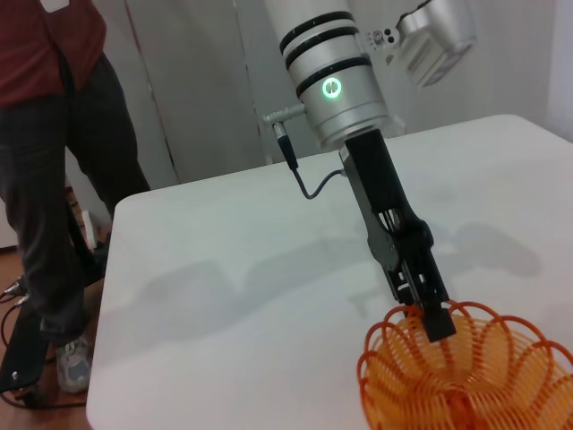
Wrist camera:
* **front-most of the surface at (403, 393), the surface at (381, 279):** surface at (403, 393)
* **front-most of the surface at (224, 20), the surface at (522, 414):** surface at (522, 414)
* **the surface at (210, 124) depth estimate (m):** 1.67
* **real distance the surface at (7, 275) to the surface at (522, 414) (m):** 1.75
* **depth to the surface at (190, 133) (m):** 1.69
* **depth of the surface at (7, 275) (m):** 1.74
